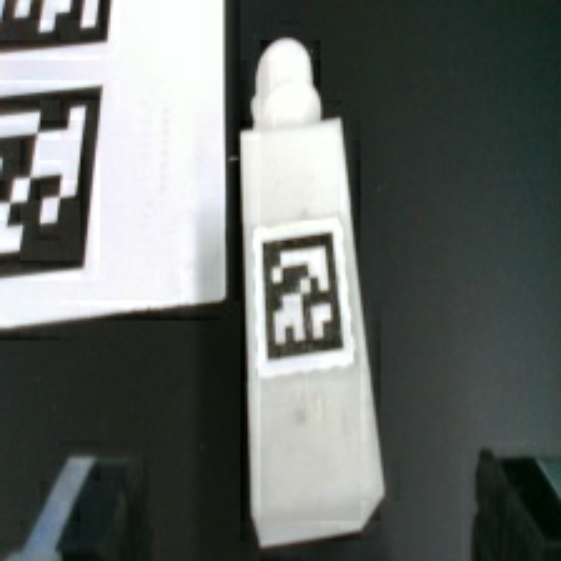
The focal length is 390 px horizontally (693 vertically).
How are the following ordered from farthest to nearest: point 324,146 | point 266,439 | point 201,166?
1. point 201,166
2. point 324,146
3. point 266,439

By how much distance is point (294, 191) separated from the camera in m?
0.115

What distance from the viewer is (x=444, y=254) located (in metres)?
0.143

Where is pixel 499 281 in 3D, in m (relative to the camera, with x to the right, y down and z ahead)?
(0.076, 0.001, 0.140)

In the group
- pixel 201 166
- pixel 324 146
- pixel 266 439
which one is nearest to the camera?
pixel 266 439

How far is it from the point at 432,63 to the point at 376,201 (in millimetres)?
48

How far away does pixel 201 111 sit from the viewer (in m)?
0.160

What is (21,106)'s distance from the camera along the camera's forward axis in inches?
6.33

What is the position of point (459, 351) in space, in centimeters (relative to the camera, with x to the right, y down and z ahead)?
(5.8, 1.4, 13.2)

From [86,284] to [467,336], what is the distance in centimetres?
13.1

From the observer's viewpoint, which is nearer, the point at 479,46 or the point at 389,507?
the point at 389,507

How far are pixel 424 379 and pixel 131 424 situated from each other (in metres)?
0.095

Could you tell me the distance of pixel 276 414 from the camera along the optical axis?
9.6 centimetres

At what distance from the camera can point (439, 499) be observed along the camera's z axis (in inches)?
4.71

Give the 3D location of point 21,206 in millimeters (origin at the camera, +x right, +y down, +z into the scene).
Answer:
(-98, -15, 147)

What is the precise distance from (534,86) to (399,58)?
0.183 feet

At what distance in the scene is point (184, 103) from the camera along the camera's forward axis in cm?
16.1

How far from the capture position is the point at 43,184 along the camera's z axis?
150mm

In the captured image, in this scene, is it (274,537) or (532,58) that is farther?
(532,58)

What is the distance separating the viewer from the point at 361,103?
16.1 cm

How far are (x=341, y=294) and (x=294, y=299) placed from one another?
0.013 meters

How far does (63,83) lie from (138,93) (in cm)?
3.2
